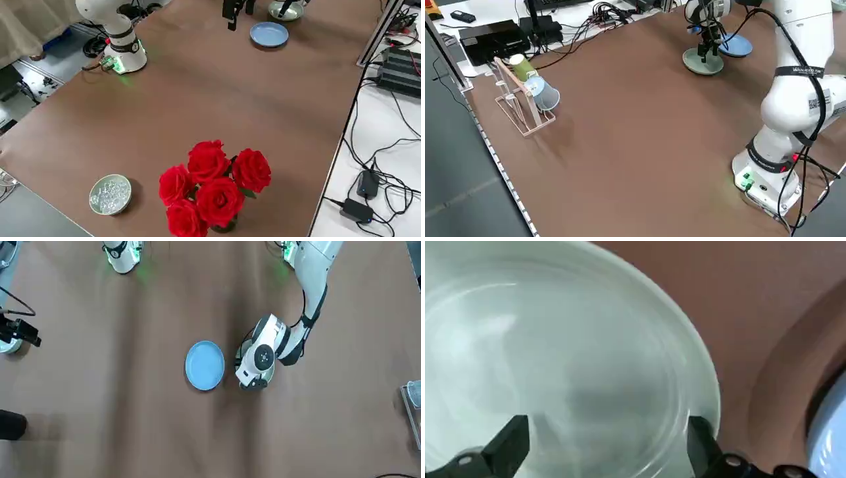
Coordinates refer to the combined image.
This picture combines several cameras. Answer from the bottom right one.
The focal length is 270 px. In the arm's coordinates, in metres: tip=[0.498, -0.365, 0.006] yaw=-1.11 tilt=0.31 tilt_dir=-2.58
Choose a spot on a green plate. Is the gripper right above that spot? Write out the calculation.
Green plate: at (574, 320)
Spot straight below the gripper: (609, 419)
Offset right in the image ≈ -0.016 m
Offset up in the image ≈ 0.060 m
Image right, in the arm's axes = (cos(yaw), sin(yaw)) = (cos(-1.11), sin(-1.11)) = (0.445, -0.896)
Image up, in the arm's axes = (-sin(yaw), cos(yaw)) = (0.896, 0.445)
Move = offset right × image right + offset up × image up = -0.016 × (0.445, -0.896) + 0.060 × (0.896, 0.445) = (0.047, 0.041) m
New position = tip + move = (0.498, -0.365) + (0.047, 0.041) = (0.545, -0.324) m
Distance to move = √(0.047² + 0.041²) = 0.062 m
Lined up (within 0.02 m)? 0.062 ≥ 0.02, so no
